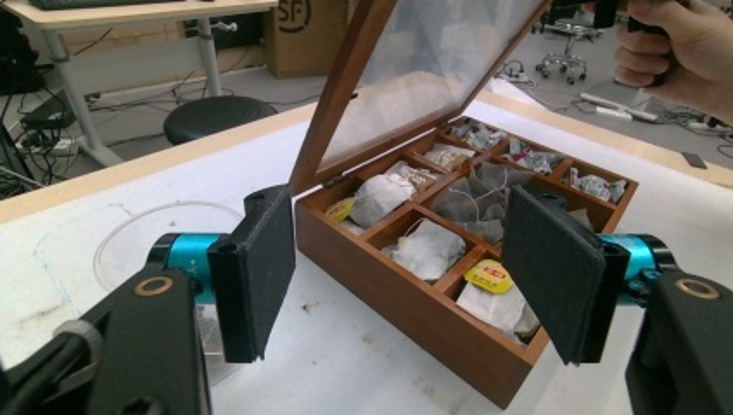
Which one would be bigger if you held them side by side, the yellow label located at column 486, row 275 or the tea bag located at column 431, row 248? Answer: tea bag
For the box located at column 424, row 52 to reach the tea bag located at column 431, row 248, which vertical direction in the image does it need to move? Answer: down
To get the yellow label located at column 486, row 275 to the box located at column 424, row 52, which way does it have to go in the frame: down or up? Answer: up
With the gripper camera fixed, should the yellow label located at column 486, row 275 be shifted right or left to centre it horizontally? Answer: left
